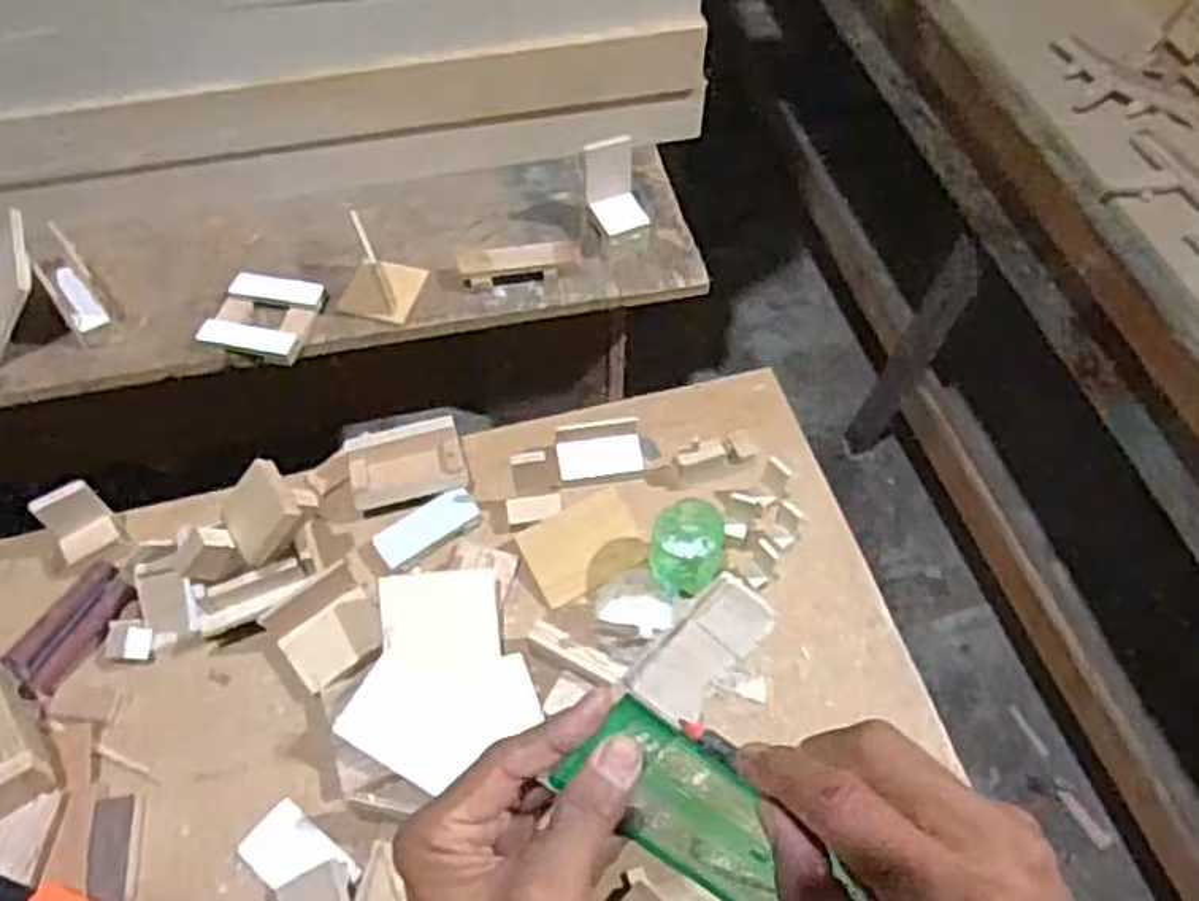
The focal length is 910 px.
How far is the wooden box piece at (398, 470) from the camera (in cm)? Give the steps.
Edge pixels: (348, 478), (462, 450)
Physical size ≈ 10.4 cm
Size in pixels = √((462 - 348)² + (478 - 450)²) = 117 px
Depth = focal length · physical size / size in pixels = 910 · 10.4 / 117 = 80.9 cm
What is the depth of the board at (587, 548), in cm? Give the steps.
Edge pixels: (530, 575), (634, 518)
Physical size ≈ 10.1 cm
Size in pixels = √((634 - 530)² + (575 - 518)²) = 119 px
Depth = focal length · physical size / size in pixels = 910 · 10.1 / 119 = 77.2 cm
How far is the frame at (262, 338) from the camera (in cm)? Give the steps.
Edge pixels: (203, 321), (303, 346)
Physical size ≈ 10.0 cm
Size in pixels = √((303 - 203)² + (346 - 321)²) = 103 px
Depth = focal length · physical size / size in pixels = 910 · 10.0 / 103 = 88.3 cm
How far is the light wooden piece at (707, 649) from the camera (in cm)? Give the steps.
Edge pixels: (750, 588), (653, 709)
Physical size ≈ 5.8 cm
Size in pixels = √((750 - 653)² + (709 - 588)²) = 155 px
Depth = focal length · physical size / size in pixels = 910 · 5.8 / 155 = 34.1 cm
